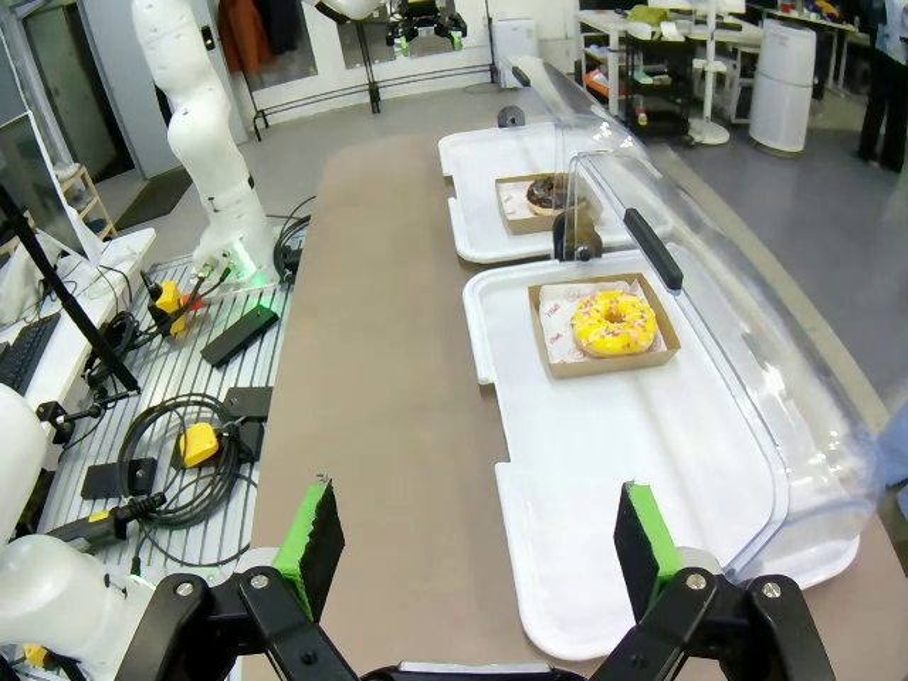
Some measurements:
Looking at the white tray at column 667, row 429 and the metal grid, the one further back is the metal grid.
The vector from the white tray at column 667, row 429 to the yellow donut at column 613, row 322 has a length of 5.3in.
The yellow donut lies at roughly 21.3in from the camera.
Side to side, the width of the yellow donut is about 3.6in.
